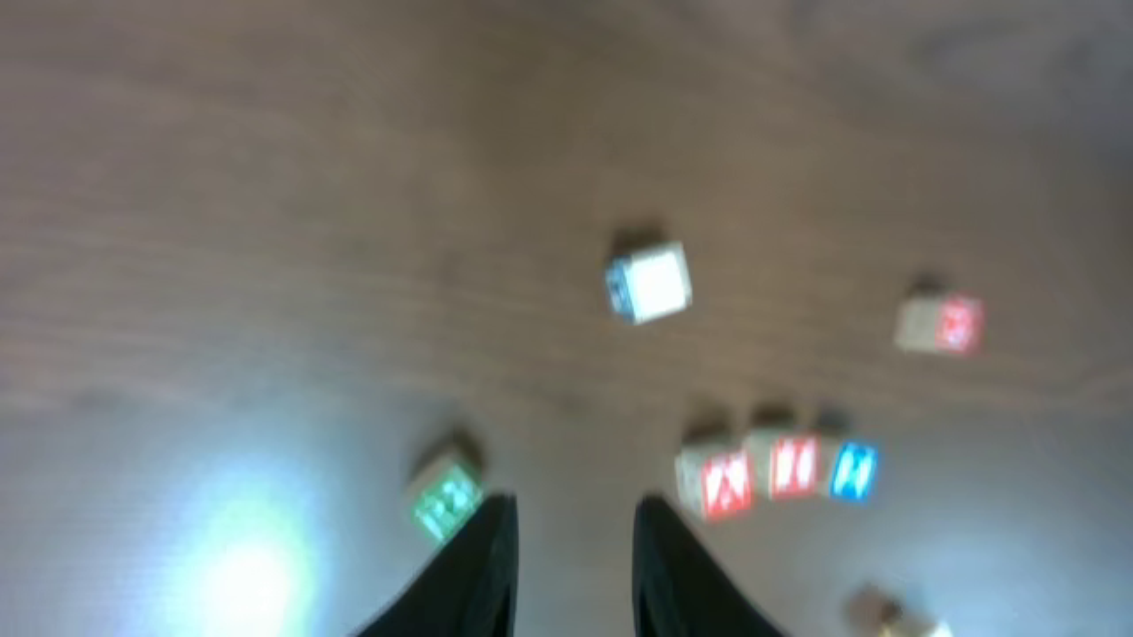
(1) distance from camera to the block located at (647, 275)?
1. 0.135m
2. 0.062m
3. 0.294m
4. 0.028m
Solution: 3
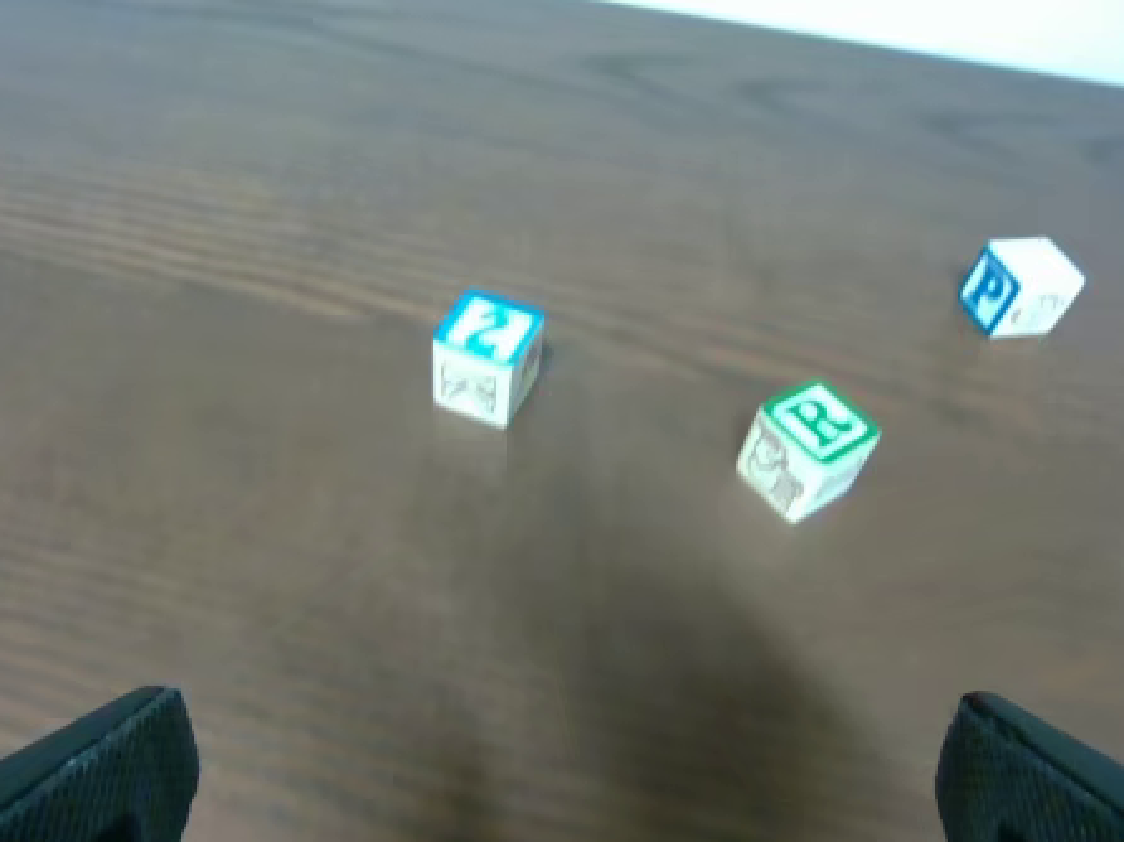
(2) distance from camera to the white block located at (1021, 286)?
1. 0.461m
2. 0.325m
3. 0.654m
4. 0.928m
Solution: 2
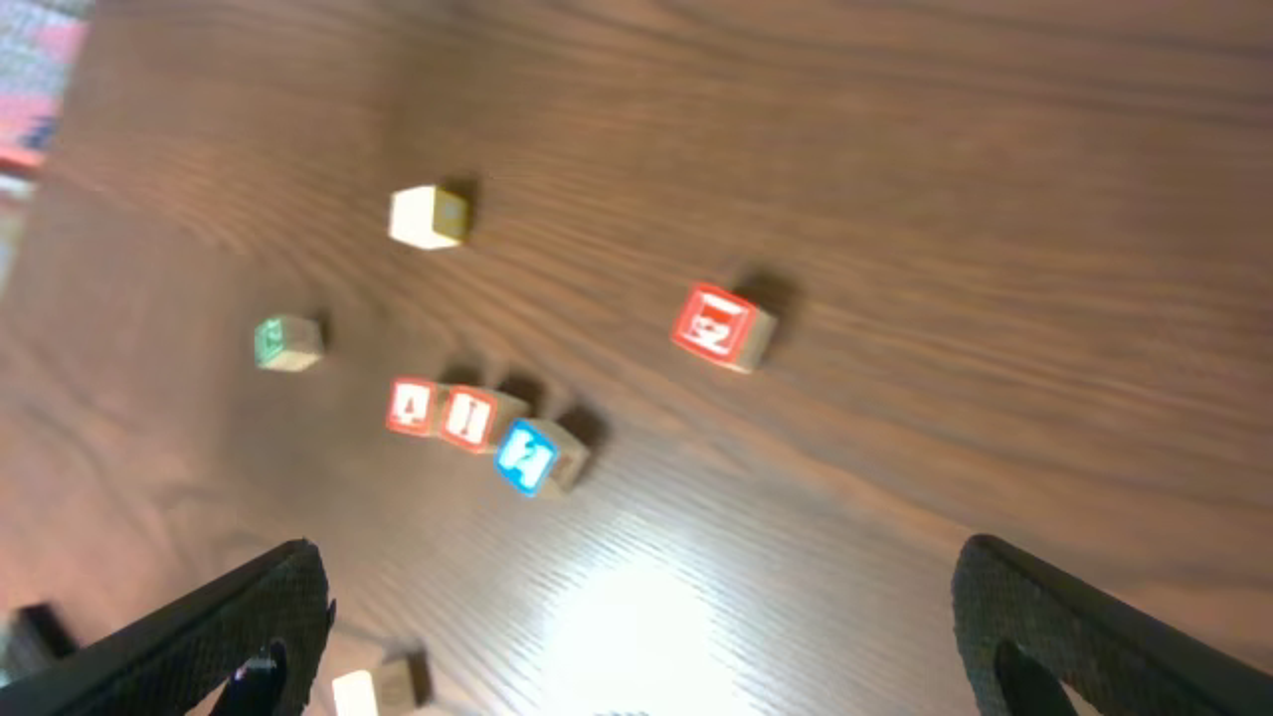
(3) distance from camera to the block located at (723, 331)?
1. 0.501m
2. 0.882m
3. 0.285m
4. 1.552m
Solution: 3
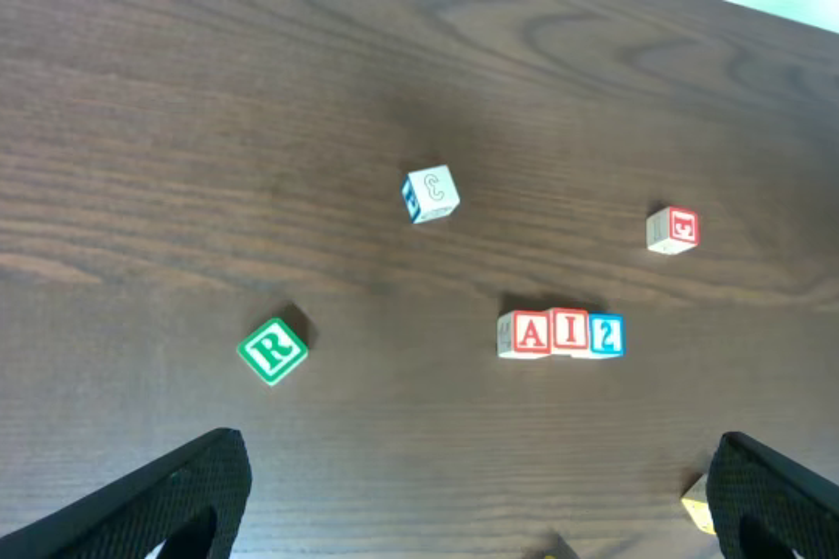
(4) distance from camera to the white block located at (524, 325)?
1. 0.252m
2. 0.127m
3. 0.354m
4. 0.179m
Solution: 3
